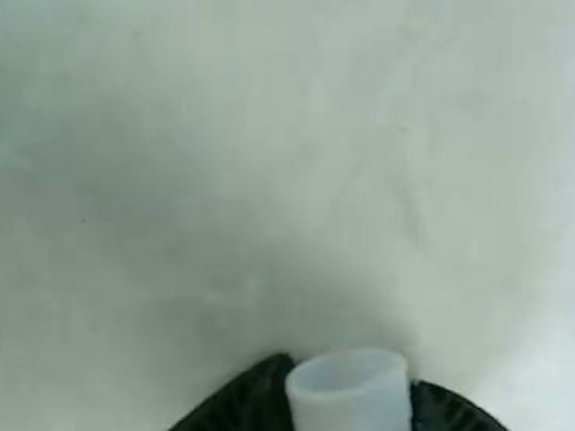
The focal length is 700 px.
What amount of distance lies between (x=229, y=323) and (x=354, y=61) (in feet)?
0.176

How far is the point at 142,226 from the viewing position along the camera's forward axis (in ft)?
0.421

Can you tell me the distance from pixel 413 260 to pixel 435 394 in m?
0.027

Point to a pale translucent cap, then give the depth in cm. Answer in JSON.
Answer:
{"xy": [351, 419], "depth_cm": 10.9}

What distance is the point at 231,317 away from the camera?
13.3 centimetres

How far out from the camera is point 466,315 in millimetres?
137

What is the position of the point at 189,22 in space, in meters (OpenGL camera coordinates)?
(-0.016, 0.032, -0.123)

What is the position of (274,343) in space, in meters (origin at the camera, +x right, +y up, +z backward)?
(-0.003, -0.025, -0.134)

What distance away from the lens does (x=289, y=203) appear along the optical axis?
0.426ft

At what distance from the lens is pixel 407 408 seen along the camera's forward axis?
11.5 centimetres

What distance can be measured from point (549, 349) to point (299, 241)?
0.058 meters

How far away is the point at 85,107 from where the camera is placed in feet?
0.408

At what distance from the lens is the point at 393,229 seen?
0.132 m

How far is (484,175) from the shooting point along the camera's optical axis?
0.132m

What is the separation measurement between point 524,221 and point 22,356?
9.8 centimetres
